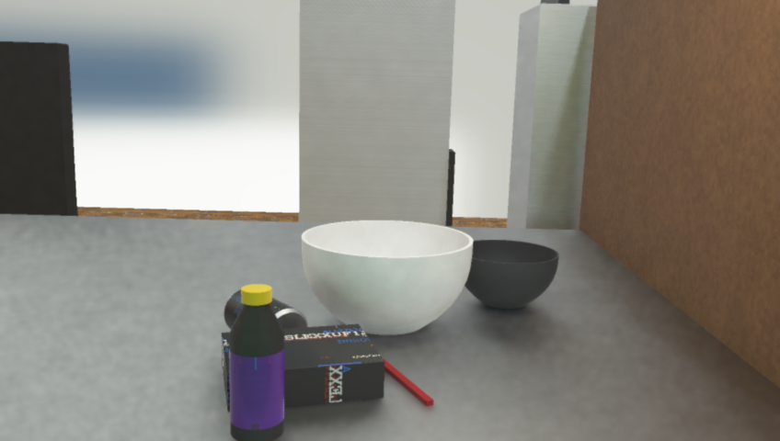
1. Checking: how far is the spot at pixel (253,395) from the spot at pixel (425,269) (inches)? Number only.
13.0
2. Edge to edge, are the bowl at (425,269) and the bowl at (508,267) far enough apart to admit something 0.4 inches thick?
yes
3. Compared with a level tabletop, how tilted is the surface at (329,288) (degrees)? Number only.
74
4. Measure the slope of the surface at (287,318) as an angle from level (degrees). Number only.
89
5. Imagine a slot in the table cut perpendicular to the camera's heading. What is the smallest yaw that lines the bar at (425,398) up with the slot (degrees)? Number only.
64
